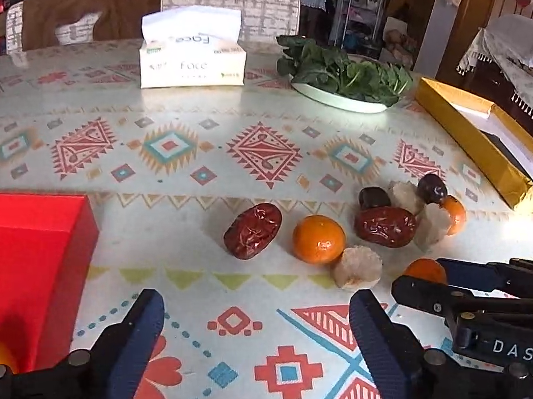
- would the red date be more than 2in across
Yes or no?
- No.
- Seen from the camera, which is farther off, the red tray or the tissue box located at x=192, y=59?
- The tissue box.
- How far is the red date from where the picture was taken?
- 7.5in.
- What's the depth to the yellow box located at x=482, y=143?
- 13.4in.
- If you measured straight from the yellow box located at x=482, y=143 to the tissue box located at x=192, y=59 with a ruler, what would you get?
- 15.9in.
